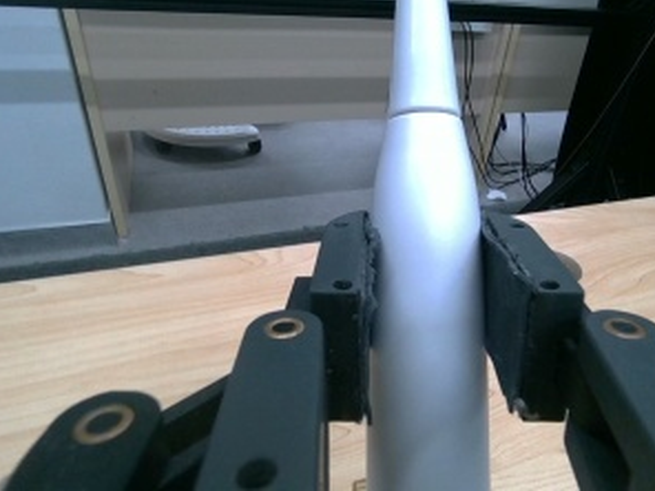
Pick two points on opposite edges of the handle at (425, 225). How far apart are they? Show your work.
Actual size ≈ 2.2 cm
Edge pixels: (375, 225), (479, 225)
Apparent size = 479 − 375 = 104 px
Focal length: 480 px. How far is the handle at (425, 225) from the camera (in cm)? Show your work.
Depth = focal length × actual size ÷ apparent size = 480 × 2.2 ÷ 104 = 10.2 cm
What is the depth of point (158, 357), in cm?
31.0
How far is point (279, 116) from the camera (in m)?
1.313
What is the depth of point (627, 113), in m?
1.221
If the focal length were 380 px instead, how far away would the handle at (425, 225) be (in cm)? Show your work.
Depth = focal length × actual size ÷ apparent size = 380 × 2.2 ÷ 104 = 8.0 cm
